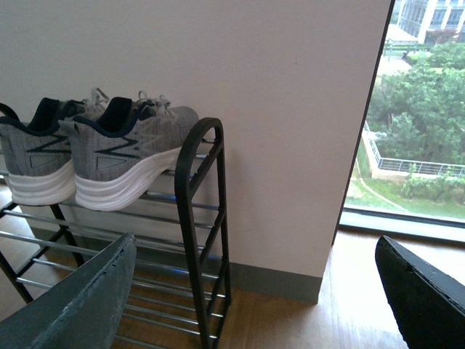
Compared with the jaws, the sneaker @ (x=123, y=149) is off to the left.
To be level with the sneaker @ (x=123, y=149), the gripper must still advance 25 cm.
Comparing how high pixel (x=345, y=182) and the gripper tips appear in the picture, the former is higher.
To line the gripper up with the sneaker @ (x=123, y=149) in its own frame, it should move 14 cm to the left and 8 cm down.
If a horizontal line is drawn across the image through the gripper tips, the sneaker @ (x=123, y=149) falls above it.
